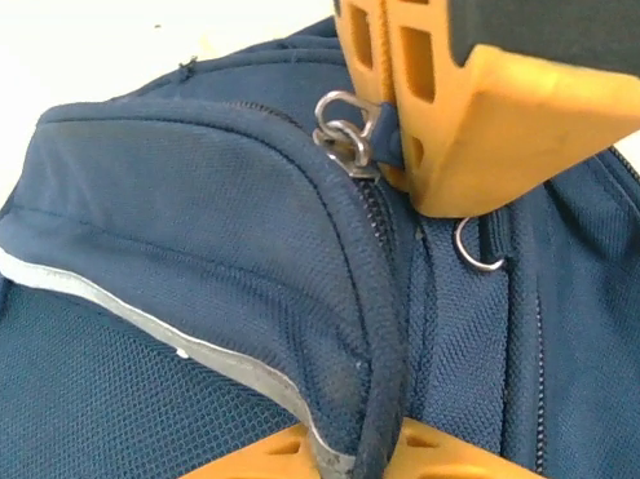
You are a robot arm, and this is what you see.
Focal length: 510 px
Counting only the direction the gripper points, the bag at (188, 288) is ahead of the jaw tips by 2 cm.
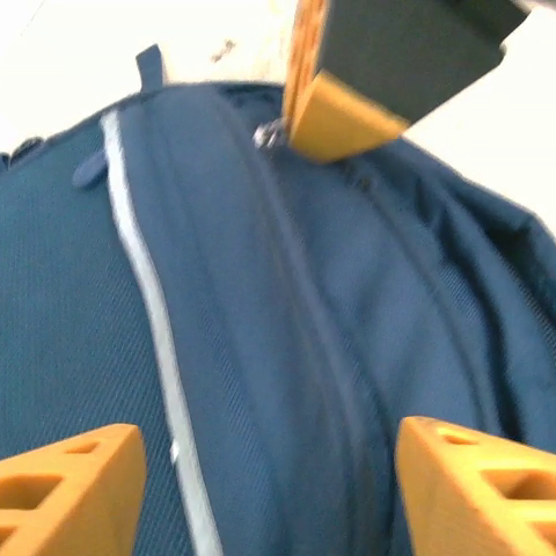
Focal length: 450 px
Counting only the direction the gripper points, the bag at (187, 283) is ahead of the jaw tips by 8 cm.
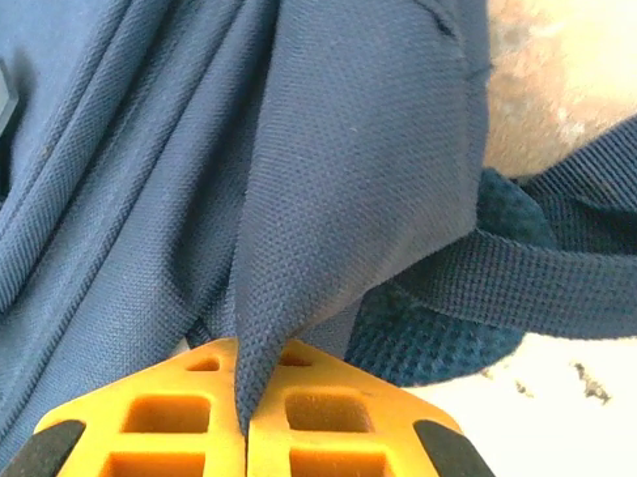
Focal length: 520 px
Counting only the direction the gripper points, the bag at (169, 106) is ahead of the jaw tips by 3 cm.
